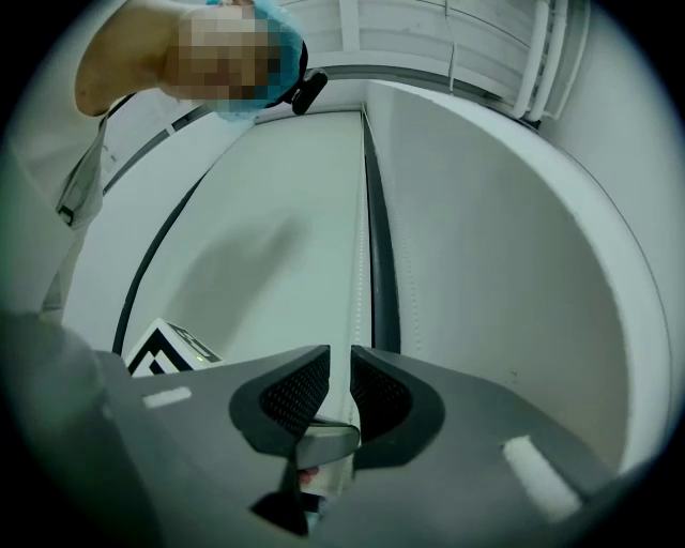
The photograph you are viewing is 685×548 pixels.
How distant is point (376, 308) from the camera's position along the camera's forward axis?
0.783 ft

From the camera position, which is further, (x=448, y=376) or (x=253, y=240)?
(x=253, y=240)

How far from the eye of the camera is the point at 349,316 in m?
0.27

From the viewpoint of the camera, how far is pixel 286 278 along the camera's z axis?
0.968 ft

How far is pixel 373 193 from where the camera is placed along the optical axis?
36.5cm

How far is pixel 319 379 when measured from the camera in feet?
0.30

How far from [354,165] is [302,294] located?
435mm

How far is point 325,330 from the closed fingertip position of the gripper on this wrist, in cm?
15.4

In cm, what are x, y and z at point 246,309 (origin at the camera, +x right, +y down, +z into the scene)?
(-18.0, 7.0, 26.8)

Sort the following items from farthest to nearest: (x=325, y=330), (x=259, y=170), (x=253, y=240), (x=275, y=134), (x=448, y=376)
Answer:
(x=275, y=134), (x=259, y=170), (x=253, y=240), (x=325, y=330), (x=448, y=376)

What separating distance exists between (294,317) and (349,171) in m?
0.43

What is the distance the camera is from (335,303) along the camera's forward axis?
274mm

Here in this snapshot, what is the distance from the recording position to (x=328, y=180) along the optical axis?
0.43 m

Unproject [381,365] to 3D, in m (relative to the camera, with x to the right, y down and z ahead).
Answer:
(0.020, 0.049, 0.077)

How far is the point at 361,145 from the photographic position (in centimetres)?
52.9

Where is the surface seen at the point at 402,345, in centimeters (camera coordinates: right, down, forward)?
(8.5, 10.7, 21.6)

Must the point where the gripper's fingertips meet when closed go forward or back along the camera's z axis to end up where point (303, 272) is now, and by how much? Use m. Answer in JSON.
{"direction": "forward", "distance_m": 0.194}

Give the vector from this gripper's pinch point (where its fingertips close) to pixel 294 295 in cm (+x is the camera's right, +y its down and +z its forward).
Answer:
(-8.1, -1.0, 17.3)

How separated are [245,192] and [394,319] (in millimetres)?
532

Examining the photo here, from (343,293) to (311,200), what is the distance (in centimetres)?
25.8

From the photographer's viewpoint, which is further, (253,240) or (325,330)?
(253,240)

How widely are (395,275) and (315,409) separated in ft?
0.72

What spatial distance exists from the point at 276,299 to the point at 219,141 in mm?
945

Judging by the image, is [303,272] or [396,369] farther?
[303,272]

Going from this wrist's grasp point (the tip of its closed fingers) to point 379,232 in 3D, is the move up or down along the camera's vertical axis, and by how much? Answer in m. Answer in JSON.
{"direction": "up", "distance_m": 0.129}

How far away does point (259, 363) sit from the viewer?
2.71 inches

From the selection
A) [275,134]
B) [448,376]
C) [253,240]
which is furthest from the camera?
[275,134]
